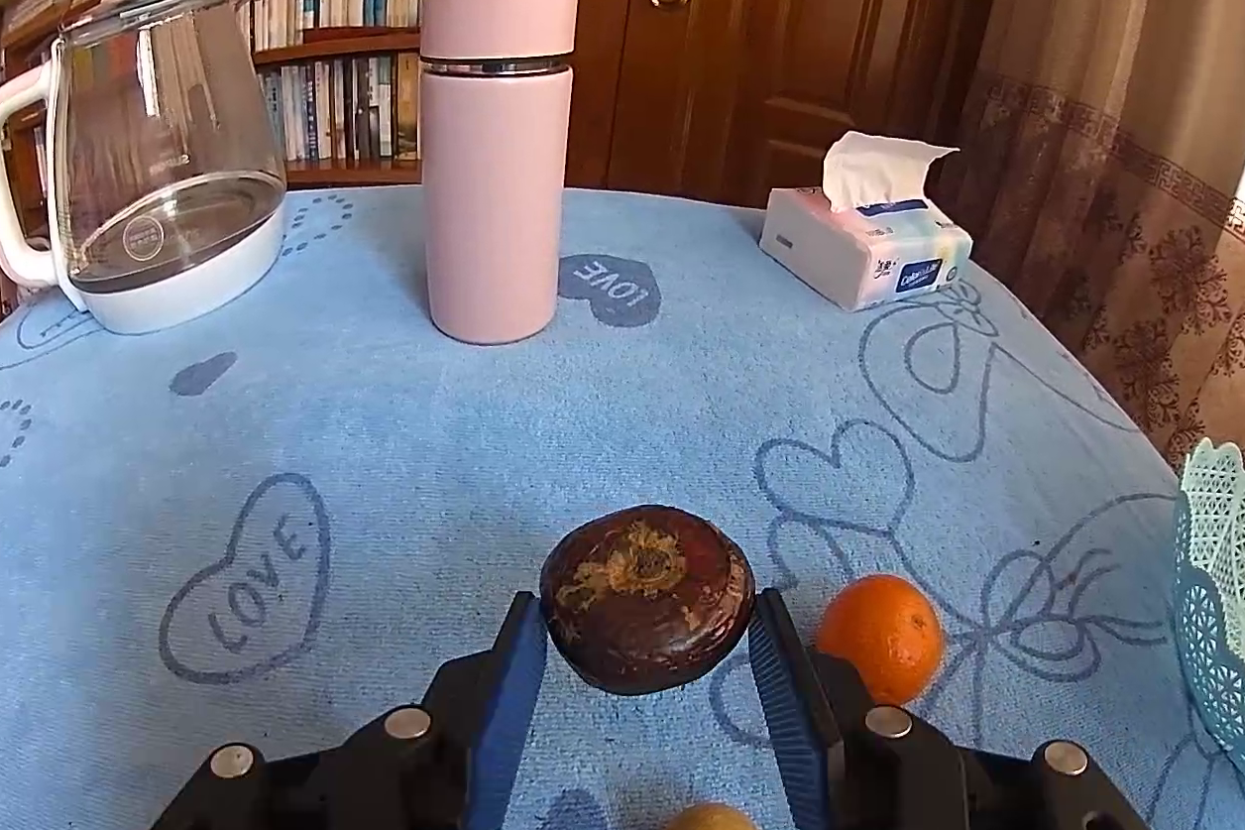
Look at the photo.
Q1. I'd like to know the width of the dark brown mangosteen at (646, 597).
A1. Around 4.0 centimetres.

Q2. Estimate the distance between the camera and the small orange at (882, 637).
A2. Around 14.9 centimetres.

